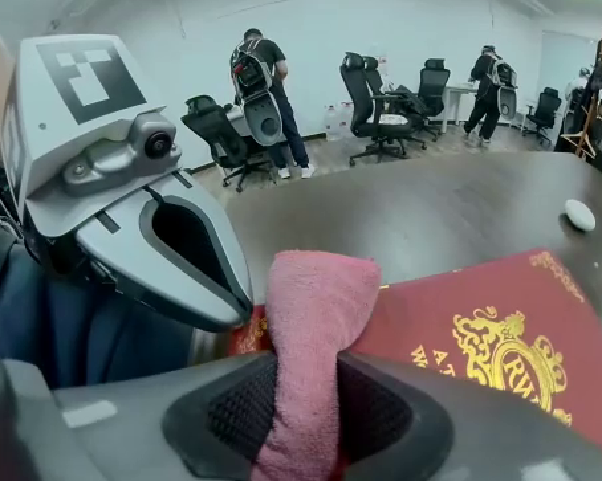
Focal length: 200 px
the spot at pixel (273,272) vs the folded pink cloth at (313,310) farther ... the spot at pixel (273,272)
estimated depth of the spot at pixel (297,411) ... 82 mm
Distance (the spot at pixel (273,272), the folded pink cloth at (313,310)) ... 37 mm
depth to the spot at pixel (491,248) ... 178 mm
straight-line distance the spot at pixel (491,248) to the spot at pixel (427,412) ... 233 mm
sensor-to-spot at pixel (485,194) distance ... 248 mm
